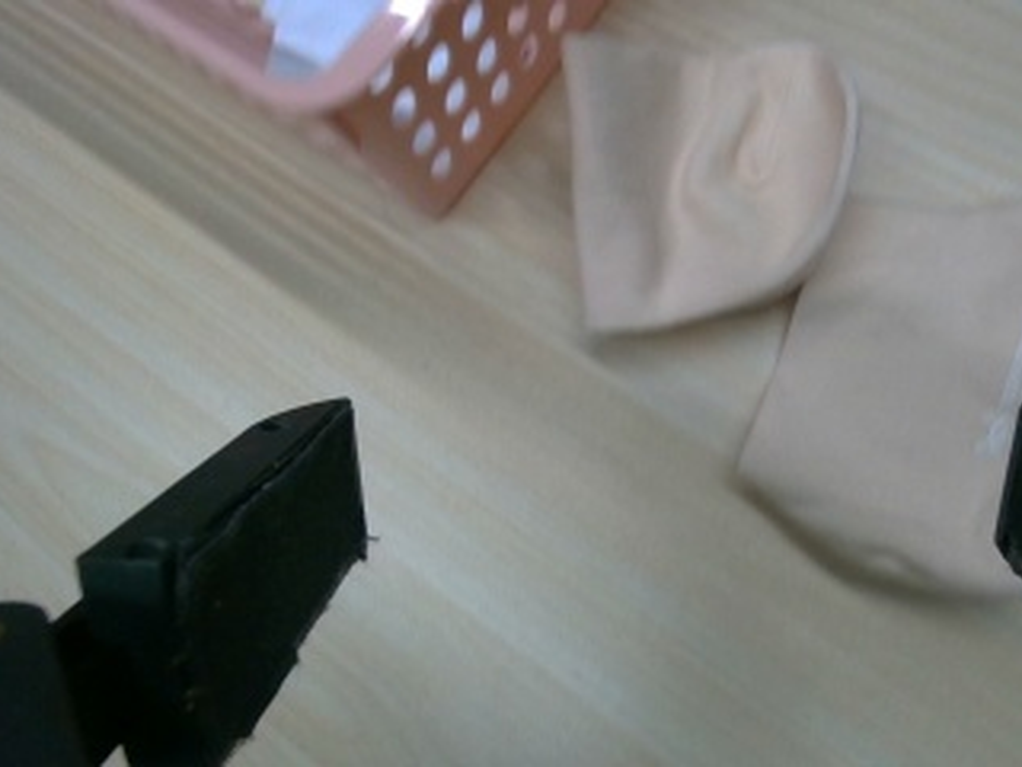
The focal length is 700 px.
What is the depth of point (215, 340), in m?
0.233
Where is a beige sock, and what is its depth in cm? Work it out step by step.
Pixel: (953, 324)
Edge pixels: (860, 563), (1014, 204)
Apparent size = sqrt((1014 - 860)^2 + (563 - 204)^2) = 391 px
Physical size: about 11.6 cm
Depth = focal length * physical size / apparent size = 700 * 11.6 / 391 = 20.8 cm
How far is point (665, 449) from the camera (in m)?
0.206
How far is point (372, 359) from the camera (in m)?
0.224
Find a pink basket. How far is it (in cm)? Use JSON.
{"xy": [416, 103], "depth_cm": 18.3}
